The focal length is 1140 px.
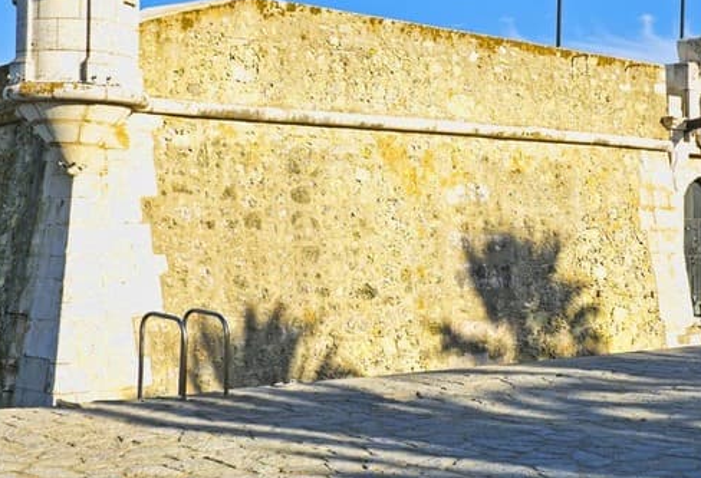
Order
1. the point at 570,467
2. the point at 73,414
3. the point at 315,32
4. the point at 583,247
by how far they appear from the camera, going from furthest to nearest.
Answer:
the point at 583,247 → the point at 315,32 → the point at 73,414 → the point at 570,467

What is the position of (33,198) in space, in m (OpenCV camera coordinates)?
(-3.03, -0.39, 11.25)

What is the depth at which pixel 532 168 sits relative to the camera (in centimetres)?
1450

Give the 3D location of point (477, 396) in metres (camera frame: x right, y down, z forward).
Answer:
(0.97, 1.21, 8.72)

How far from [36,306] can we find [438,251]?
4.70 m

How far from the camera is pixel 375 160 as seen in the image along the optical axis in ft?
42.2

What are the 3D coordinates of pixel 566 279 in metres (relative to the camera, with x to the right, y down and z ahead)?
(2.79, 0.52, 14.52)

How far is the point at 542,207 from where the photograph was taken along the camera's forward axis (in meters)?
14.5

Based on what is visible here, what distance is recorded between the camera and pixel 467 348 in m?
13.3

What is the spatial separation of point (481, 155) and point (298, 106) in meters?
2.83

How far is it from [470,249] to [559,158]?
2.23 meters

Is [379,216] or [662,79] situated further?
[662,79]

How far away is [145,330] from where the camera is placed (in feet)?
35.4

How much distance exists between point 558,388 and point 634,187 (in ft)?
23.5

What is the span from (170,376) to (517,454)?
5203mm

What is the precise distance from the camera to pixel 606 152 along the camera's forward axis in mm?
15441

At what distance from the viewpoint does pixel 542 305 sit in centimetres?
1415

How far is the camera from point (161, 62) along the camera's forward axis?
11221 mm

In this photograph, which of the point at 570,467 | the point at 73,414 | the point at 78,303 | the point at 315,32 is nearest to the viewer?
the point at 570,467

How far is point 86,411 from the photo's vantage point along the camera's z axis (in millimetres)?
8239

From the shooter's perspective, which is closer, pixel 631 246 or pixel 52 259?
pixel 52 259

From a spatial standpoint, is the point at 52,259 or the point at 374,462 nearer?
the point at 374,462

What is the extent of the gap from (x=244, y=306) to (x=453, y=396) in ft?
11.1
